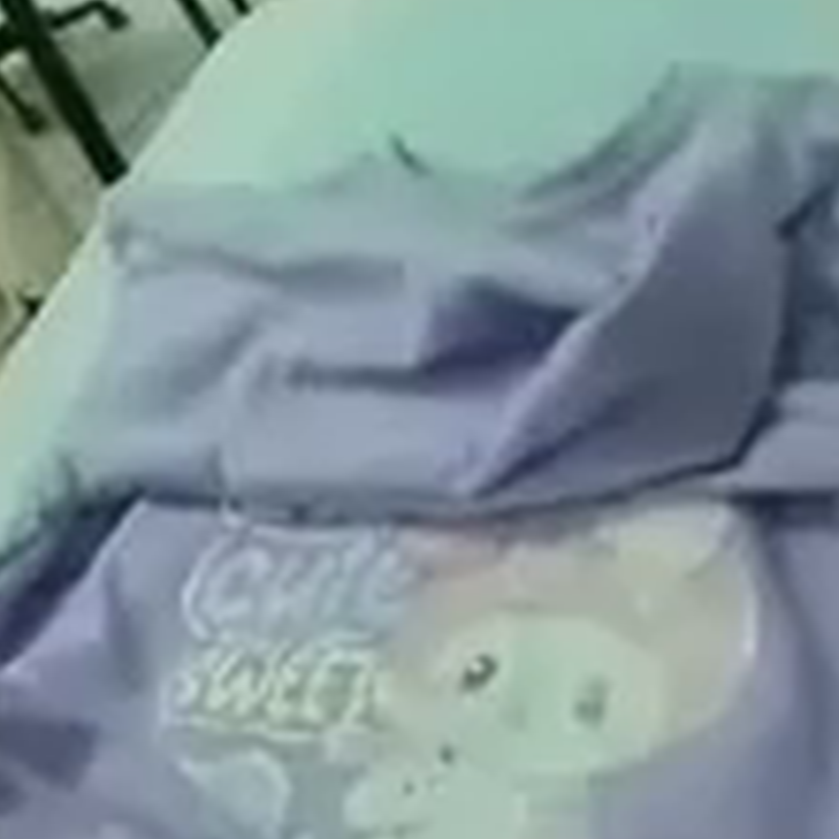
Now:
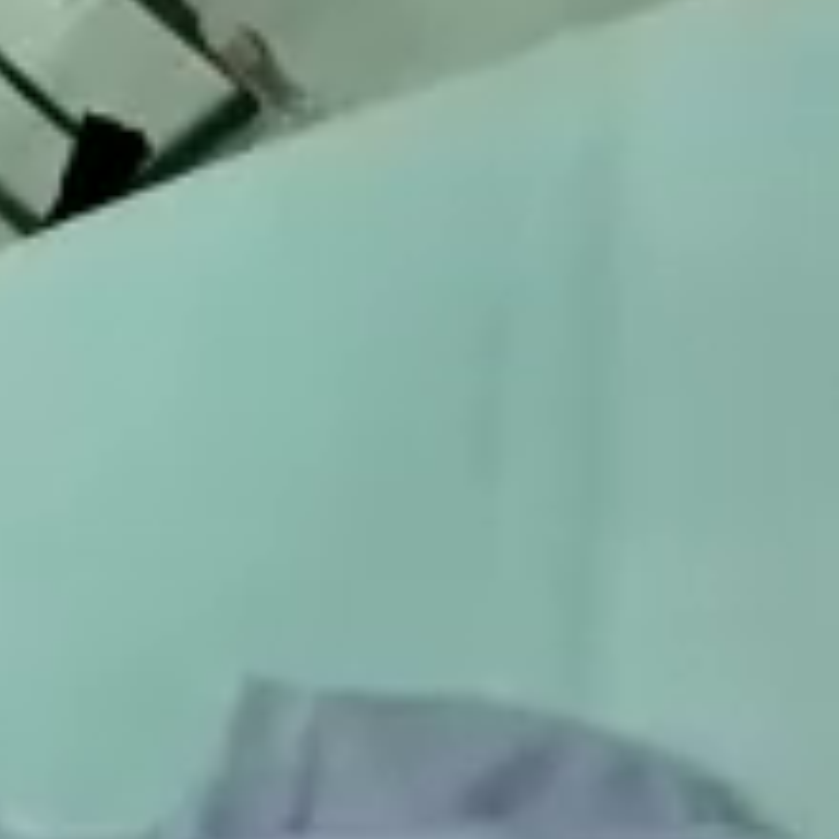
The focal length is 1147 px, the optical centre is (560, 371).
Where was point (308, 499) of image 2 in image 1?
[670, 36]
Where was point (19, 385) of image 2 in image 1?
[456, 8]
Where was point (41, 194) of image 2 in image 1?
hidden
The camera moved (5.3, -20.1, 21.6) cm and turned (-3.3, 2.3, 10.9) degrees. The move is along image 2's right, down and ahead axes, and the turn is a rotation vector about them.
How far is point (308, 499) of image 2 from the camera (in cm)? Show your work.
Match in image 1: (670, 36)
Lens distortion: small
Corrected for the turn = (670, 36) rotated by (3.3, -2.3, -10.9) degrees = (553, -47)
Disparity in y = -47 - 499 = -546 px
Pixels from centre = -47 - 371 = -418 px
Depth = (focal length * move down - pixels from centre * move ahead) / disparity = (1147 * (-20.1) - (-418) * 21.6) / (-546) = (-23054.7 - (-9028.8)) / (-546) = -14025.9 / (-546) = 25.7 cm
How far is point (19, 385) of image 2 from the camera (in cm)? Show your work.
Match in image 1: (456, 8)
Lens distortion: too large to triangulate
Estimated depth ~ 32.9 cm
